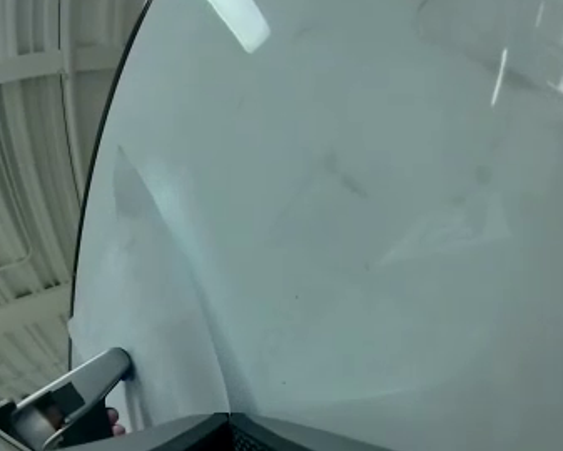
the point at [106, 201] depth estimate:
0.24 m.
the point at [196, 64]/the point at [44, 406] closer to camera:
The point at [44, 406].
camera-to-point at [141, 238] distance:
0.18 m.
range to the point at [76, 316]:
0.32 m.
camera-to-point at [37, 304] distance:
1.25 m.
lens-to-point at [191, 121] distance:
0.15 m.
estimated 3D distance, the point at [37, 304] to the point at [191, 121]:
2.12 m.
